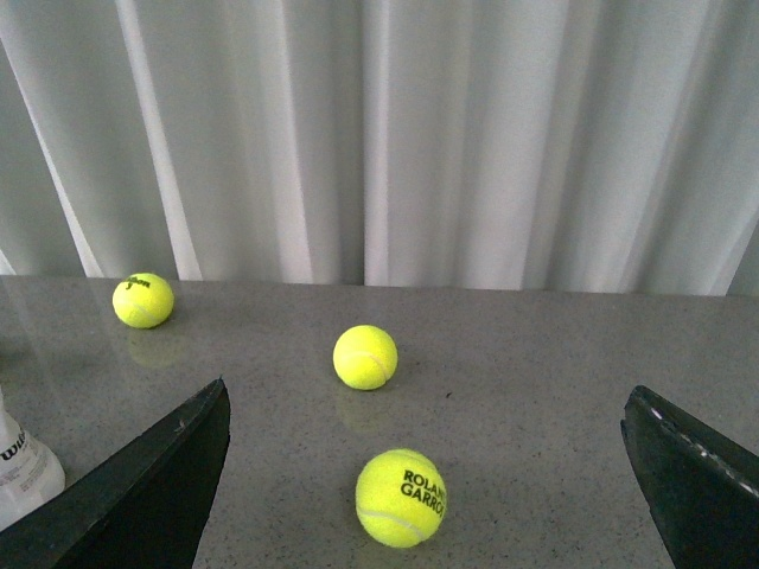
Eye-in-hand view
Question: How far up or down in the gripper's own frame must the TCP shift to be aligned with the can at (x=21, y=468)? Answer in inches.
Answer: down: 8.9

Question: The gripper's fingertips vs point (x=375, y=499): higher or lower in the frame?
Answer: higher

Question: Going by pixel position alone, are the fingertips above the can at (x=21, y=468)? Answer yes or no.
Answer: yes

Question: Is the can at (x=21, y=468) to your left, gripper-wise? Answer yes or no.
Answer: yes

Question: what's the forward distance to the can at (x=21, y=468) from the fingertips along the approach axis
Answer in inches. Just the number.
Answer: 6.4

